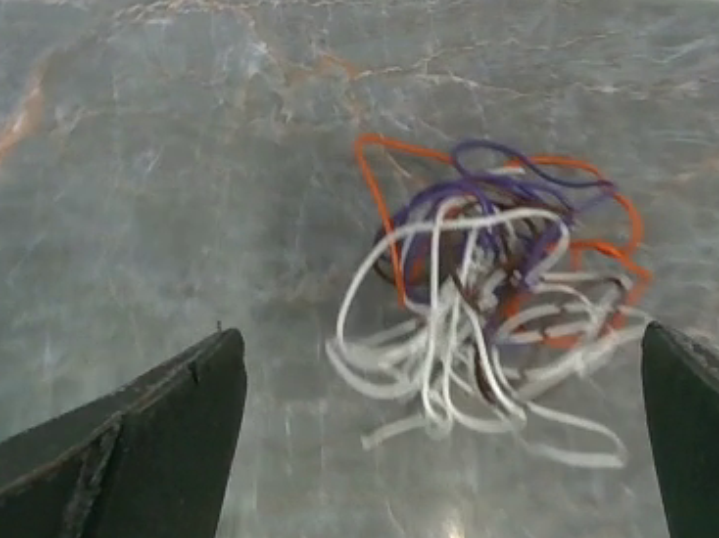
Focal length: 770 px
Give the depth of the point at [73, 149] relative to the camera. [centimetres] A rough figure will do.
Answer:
That's 27 centimetres.
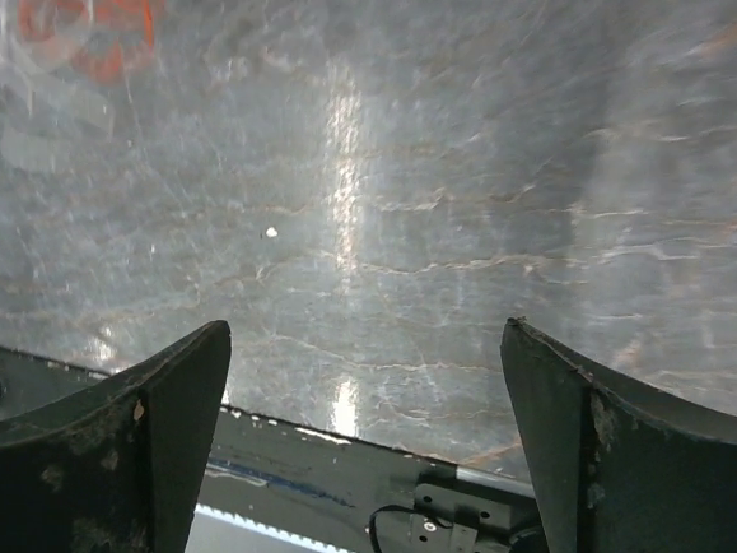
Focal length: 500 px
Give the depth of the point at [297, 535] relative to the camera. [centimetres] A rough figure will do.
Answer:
That's 42 centimetres.
